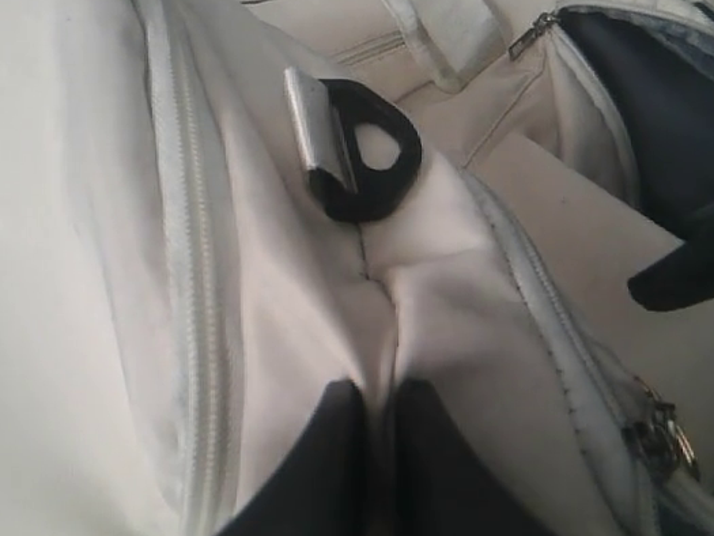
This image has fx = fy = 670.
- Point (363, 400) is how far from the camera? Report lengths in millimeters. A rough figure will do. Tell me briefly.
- I'd estimate 105 millimeters.
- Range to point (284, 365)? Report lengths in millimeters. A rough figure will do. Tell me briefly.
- It's about 112 millimeters away.
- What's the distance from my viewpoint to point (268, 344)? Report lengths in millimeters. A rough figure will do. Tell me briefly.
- Roughly 114 millimeters from the viewpoint.
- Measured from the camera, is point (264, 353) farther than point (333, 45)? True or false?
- False
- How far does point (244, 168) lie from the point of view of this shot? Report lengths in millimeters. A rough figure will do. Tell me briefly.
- Close to 123 millimeters.
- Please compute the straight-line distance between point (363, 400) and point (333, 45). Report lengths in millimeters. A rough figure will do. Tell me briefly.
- It comes to 343 millimeters.
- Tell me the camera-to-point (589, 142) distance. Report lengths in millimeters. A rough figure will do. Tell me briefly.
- Approximately 365 millimeters.
